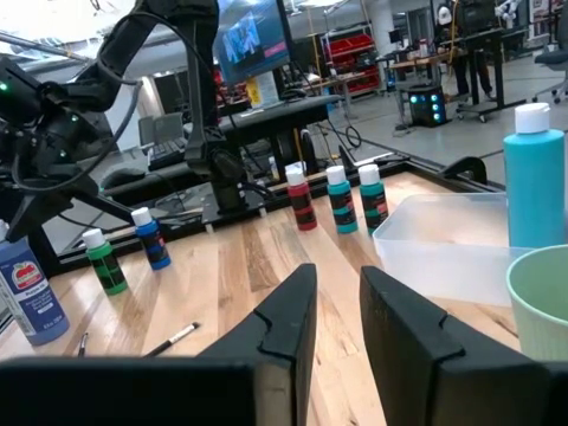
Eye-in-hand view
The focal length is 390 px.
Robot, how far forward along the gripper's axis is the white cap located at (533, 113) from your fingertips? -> 22.9 cm
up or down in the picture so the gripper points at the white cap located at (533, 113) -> up
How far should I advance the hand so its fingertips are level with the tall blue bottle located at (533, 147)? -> 21.4 cm
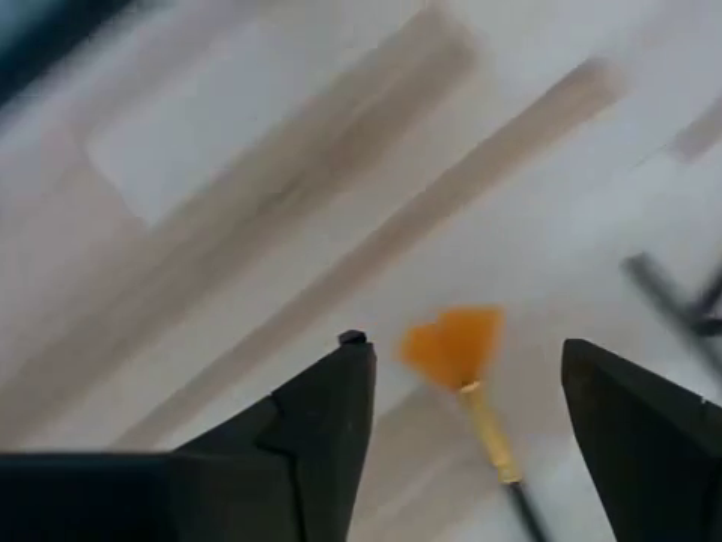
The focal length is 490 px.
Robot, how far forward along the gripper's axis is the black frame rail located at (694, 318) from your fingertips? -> 3.5 cm
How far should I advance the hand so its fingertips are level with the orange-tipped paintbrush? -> 3.4 cm
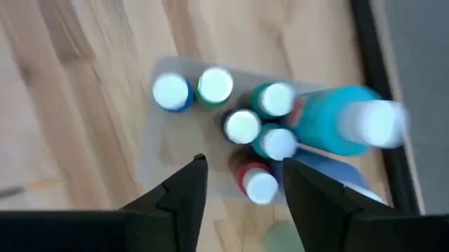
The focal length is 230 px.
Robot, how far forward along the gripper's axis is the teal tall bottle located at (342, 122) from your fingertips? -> 3.5 cm
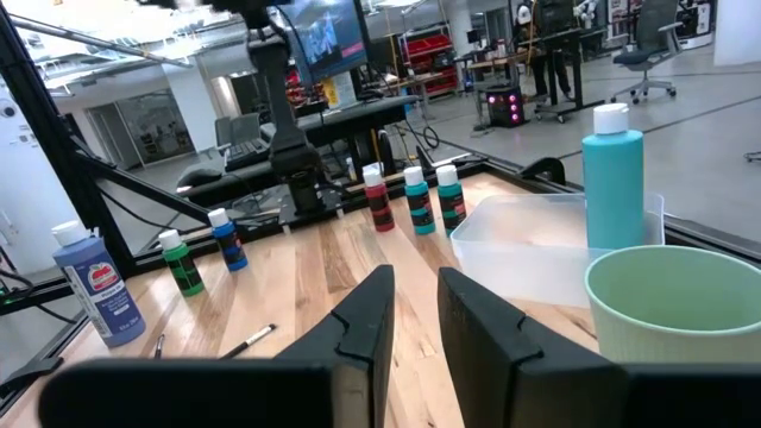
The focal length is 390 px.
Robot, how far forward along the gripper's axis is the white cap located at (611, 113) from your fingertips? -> 22.9 cm
